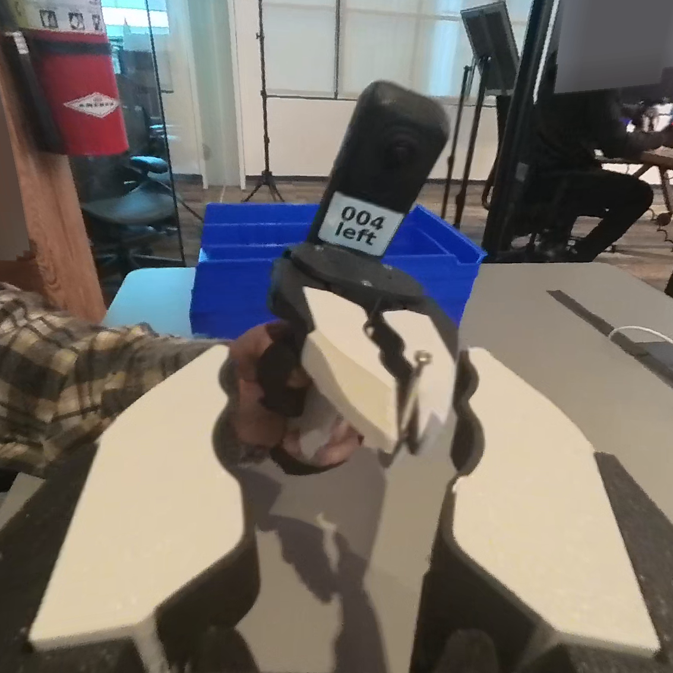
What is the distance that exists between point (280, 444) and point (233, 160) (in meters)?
4.601

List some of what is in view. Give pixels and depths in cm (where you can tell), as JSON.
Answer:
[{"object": "white cable", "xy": [662, 336]}, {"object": "screw", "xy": [414, 401], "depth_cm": 16.2}]

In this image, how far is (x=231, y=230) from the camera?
0.639 m

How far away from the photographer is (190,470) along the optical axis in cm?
8.3

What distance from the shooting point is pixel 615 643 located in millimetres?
55

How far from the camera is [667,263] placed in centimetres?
323.4

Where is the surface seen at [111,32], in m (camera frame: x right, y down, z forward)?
(-1.670, -2.222, 3.901)

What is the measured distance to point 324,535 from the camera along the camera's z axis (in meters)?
0.298

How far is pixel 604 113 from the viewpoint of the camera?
2089 millimetres

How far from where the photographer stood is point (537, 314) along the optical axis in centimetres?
61.4

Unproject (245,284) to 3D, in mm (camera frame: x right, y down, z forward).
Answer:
(-83, -44, 453)

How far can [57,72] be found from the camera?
635 millimetres
